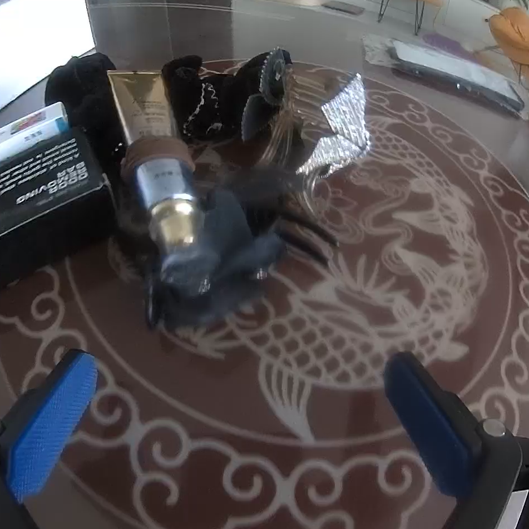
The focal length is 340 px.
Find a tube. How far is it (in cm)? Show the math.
Position in the image: (156, 167)
Edge pixels: (134, 189), (193, 167)
Apparent size = sqrt((193 - 134)^2 + (189 - 167)^2) = 63 px
Real size ≈ 2.5 cm
Distance = focal length * real size / apparent size = 340 * 2.5 / 63 = 13.5 cm
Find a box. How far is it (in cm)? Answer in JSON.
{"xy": [42, 204], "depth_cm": 13.2}
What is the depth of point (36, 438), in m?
0.068
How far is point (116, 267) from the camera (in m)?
0.156
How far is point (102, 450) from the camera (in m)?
0.109
